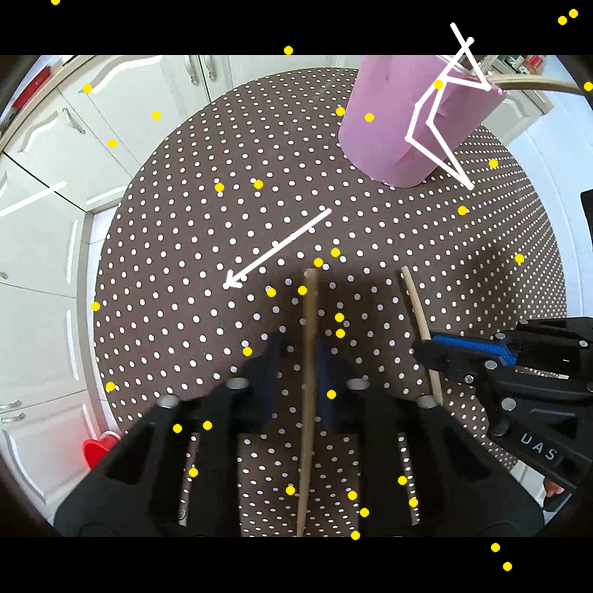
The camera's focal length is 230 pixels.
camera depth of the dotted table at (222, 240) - 11 centimeters
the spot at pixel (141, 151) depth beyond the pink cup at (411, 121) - 43 centimeters
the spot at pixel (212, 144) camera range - 12 centimeters
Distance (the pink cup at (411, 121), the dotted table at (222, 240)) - 11 centimeters
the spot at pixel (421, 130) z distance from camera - 8 centimeters
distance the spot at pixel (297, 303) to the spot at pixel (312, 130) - 12 centimeters
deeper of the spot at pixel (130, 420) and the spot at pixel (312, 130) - the spot at pixel (312, 130)
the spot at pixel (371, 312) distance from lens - 11 centimeters
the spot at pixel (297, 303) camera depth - 11 centimeters
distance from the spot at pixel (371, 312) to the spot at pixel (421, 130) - 10 centimeters
